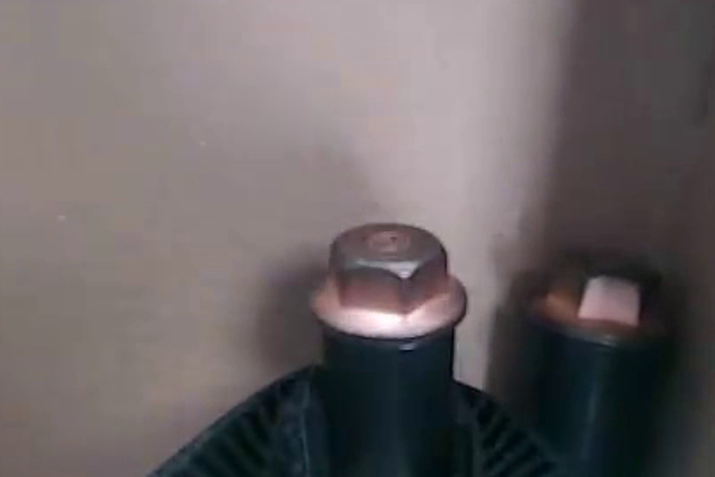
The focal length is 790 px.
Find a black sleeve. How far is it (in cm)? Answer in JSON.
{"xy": [389, 453], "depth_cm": 12.0}
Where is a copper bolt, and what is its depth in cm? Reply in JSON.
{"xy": [389, 283], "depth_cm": 10.8}
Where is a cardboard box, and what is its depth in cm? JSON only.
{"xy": [99, 126], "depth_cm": 13.2}
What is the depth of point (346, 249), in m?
0.11
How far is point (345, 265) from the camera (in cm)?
10.9
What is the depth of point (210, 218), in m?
0.13
